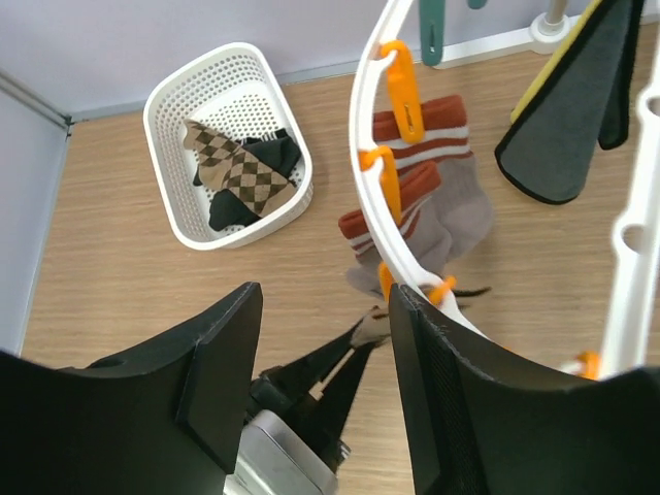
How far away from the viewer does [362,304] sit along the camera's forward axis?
0.595 meters

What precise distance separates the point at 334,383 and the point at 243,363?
135 millimetres

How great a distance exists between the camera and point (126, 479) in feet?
0.198

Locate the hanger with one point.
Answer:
(364,196)

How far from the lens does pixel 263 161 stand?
0.659m

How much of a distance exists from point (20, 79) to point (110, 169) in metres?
0.258

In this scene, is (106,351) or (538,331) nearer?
(538,331)

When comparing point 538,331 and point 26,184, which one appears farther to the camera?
point 26,184

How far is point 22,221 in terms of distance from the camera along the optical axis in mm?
828

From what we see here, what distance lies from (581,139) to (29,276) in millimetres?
982

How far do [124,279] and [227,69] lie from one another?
0.424 meters

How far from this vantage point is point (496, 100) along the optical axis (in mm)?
629

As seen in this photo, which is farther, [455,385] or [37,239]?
[37,239]

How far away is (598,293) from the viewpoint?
1.694ft

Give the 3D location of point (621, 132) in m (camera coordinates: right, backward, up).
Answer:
(0.322, -0.443, 0.127)

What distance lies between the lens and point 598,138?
1.488 ft

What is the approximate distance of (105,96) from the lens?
850mm

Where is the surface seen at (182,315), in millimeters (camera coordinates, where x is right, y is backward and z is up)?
(-249, -670, -113)
